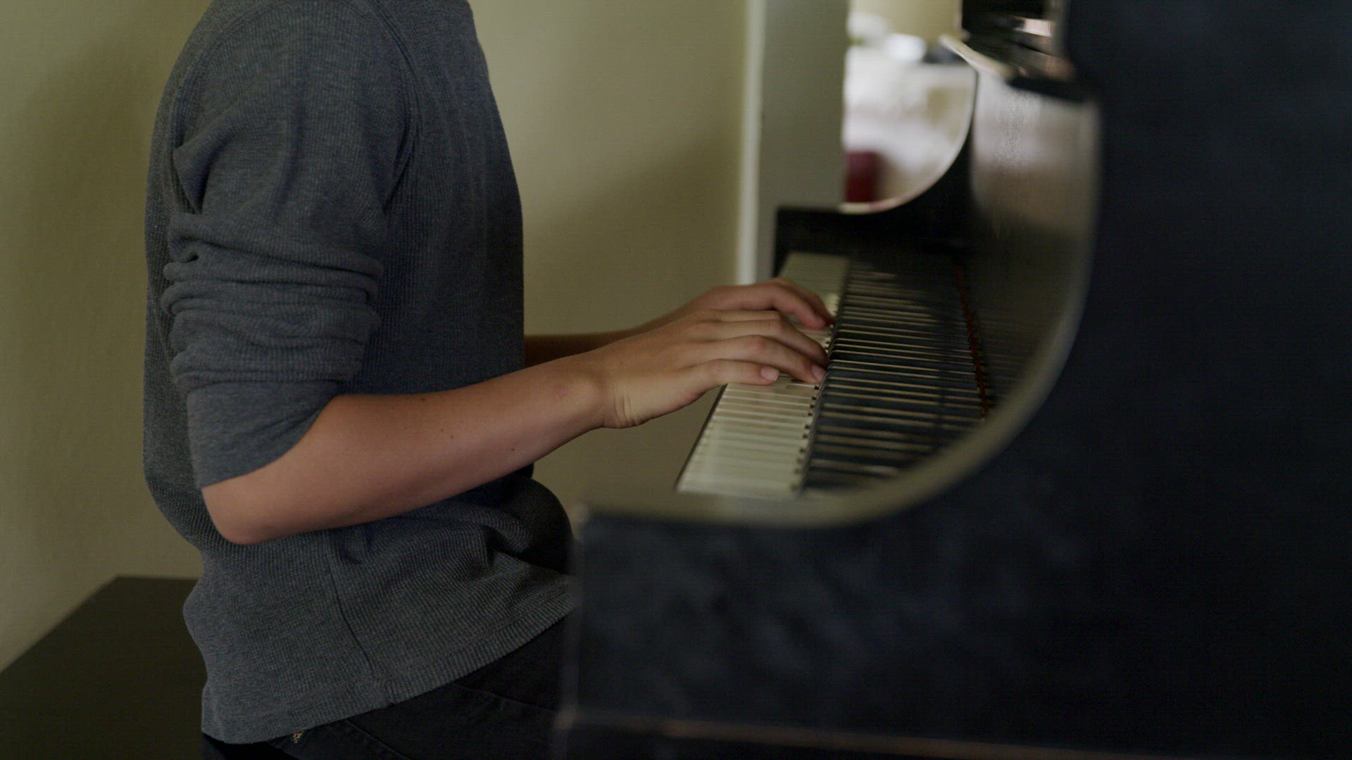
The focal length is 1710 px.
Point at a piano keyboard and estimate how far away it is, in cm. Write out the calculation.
Pixel: (858, 394)
Edges: (681, 491), (960, 305)
Size in the image = sqrt((960 - 681)**2 + (491 - 305)**2) = 335 px
Physical size ~ 25.0 cm
Depth = focal length * physical size / size in the image = 1710 * 25.0 / 335 = 127.6 cm
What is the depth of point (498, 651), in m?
1.308
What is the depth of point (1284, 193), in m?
0.900
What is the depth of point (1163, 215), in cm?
90.3
